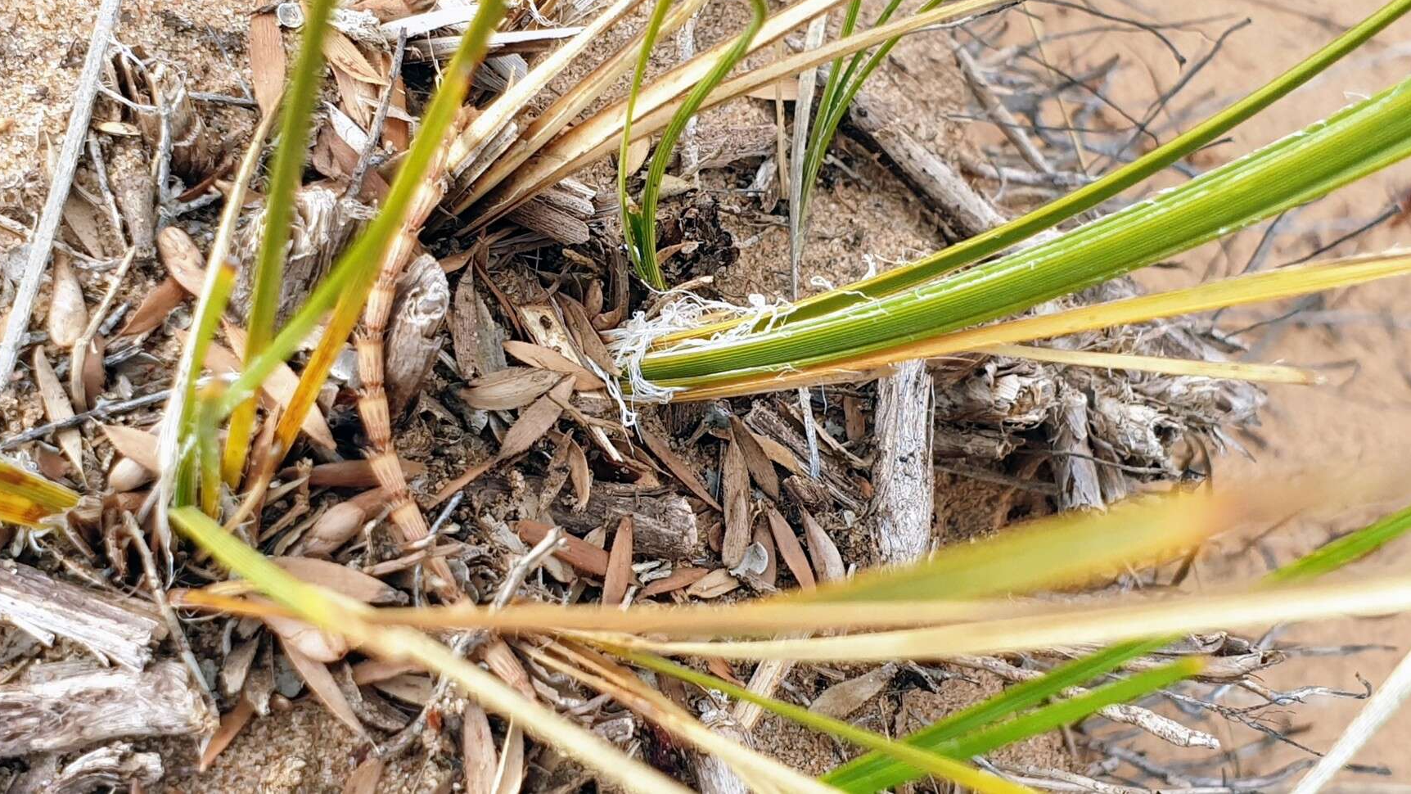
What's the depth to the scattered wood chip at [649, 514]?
approximately 11.8 inches
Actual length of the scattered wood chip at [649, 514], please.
approximately 1.5 inches
